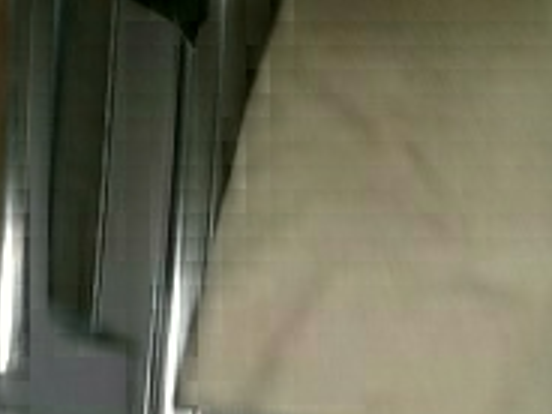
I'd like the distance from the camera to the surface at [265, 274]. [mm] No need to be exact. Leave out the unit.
282
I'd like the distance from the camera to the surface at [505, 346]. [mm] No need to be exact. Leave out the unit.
277
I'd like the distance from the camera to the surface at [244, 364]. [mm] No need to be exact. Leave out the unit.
277
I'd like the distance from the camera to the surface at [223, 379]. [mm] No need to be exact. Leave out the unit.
279
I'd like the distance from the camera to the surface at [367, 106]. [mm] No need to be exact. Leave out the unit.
284
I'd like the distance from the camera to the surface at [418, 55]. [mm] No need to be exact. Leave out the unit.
284
